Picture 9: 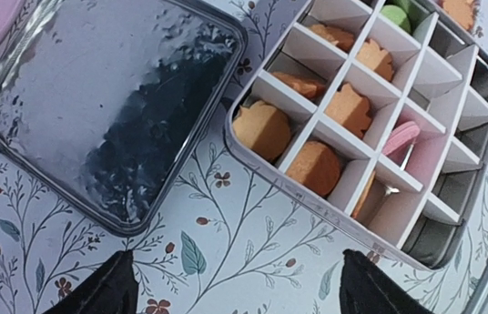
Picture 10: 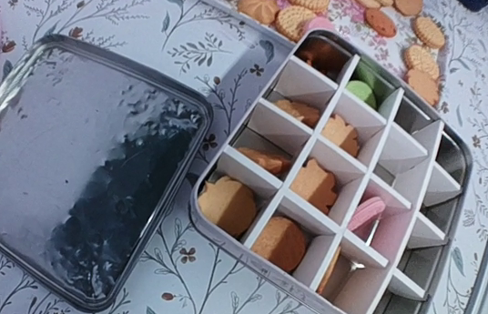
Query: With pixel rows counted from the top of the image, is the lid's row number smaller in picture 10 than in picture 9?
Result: no
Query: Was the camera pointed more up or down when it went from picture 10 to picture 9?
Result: down
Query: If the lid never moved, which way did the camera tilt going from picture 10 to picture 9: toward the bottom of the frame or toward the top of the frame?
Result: toward the bottom of the frame
